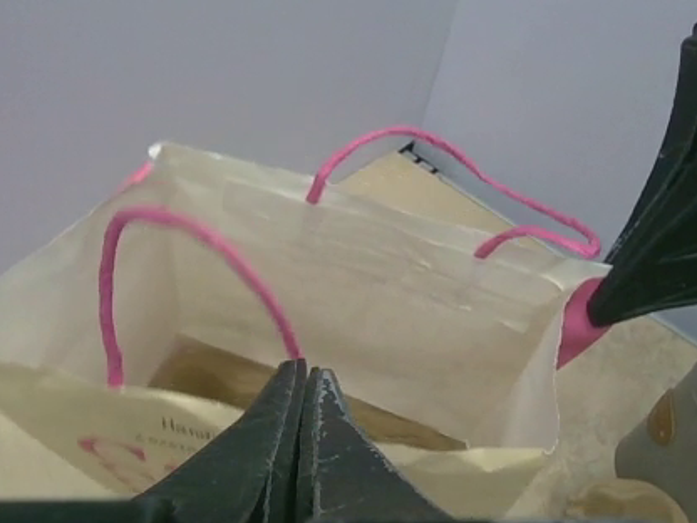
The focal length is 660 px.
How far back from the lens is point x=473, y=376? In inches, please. The depth is 11.8 in.
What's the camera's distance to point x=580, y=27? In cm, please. Maybe 75.2 cm.
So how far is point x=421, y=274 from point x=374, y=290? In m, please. 0.023 m or so.
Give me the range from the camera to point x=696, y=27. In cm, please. Somewhere near 27.2 cm.
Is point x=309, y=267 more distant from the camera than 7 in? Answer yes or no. Yes
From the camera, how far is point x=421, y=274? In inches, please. Roughly 11.1 in from the viewpoint.
